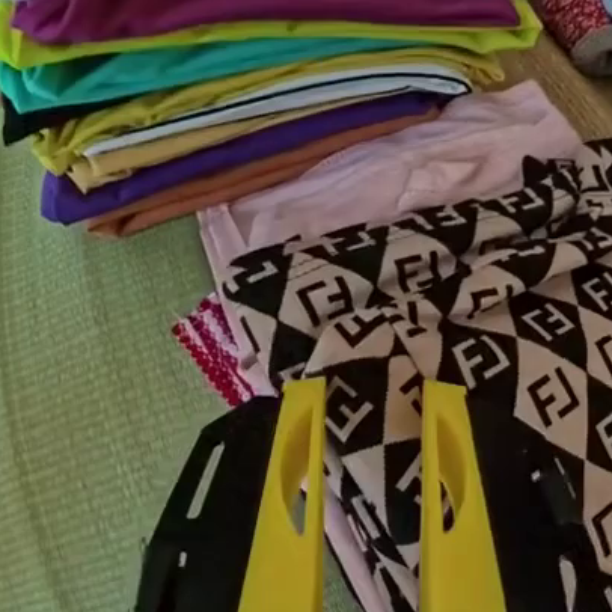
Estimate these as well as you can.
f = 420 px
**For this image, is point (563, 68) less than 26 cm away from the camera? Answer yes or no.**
No.

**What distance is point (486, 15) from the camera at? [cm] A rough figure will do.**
25 cm.

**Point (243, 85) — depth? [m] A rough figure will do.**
0.28 m.

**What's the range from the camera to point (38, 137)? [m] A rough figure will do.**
0.26 m.

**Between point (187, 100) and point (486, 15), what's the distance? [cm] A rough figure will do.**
21 cm.

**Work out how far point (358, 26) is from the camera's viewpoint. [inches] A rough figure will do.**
10 in.

